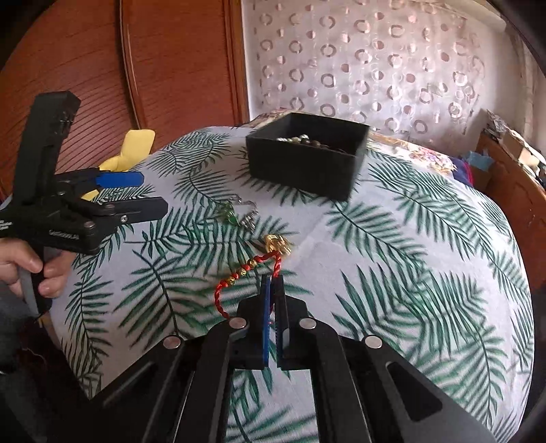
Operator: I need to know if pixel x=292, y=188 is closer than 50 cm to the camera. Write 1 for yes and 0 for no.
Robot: 1
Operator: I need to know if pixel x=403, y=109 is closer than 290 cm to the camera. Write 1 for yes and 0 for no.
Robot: 1
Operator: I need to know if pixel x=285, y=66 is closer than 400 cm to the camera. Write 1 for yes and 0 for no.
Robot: 1
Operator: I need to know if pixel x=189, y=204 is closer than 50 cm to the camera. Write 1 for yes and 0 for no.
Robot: 1
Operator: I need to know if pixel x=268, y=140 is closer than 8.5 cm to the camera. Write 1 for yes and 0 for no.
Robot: 0
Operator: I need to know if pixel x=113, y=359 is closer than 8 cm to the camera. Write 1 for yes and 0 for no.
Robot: 0
